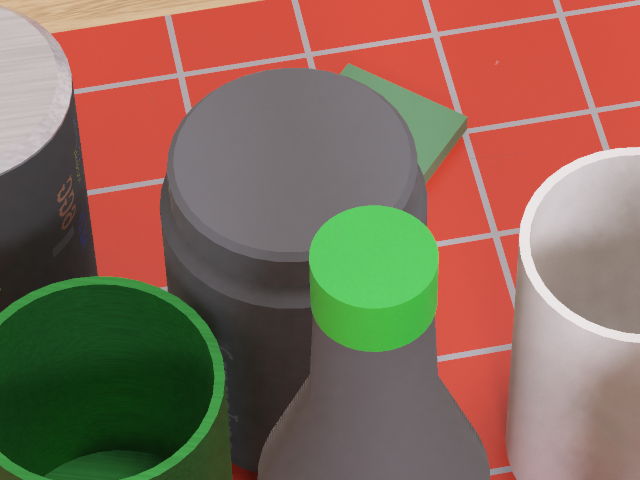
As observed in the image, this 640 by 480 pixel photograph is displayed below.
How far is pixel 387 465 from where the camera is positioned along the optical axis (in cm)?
67.8

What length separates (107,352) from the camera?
838 millimetres

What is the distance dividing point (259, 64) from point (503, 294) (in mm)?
131

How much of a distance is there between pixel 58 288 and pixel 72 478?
89 millimetres

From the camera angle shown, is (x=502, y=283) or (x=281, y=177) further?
(x=502, y=283)

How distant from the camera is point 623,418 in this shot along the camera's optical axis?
31.94 inches

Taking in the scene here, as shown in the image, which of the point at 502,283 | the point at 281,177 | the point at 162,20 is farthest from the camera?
the point at 162,20

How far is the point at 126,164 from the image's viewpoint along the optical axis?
0.958m

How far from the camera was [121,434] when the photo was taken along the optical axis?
87.4 centimetres

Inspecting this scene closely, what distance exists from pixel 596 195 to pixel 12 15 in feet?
0.613

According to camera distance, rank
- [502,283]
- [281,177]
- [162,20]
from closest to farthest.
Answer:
[281,177] < [502,283] < [162,20]

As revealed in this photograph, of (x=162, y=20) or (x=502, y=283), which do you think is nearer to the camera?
(x=502, y=283)

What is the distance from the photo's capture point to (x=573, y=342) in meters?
0.792

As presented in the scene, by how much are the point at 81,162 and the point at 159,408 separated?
0.081 m

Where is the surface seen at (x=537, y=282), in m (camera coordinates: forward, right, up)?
(0.794, 0.062, -0.012)

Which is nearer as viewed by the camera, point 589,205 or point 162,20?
point 589,205

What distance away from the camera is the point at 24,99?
0.831m

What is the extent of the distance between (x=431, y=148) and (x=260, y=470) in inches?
10.22

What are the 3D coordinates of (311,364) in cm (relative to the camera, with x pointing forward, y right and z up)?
(67.2, -0.2, -3.0)

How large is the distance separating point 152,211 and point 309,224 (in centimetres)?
16.2

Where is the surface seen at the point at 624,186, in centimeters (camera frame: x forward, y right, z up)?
(83.4, 9.1, 1.6)

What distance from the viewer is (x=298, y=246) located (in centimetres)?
78.8

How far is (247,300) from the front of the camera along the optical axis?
2.627ft
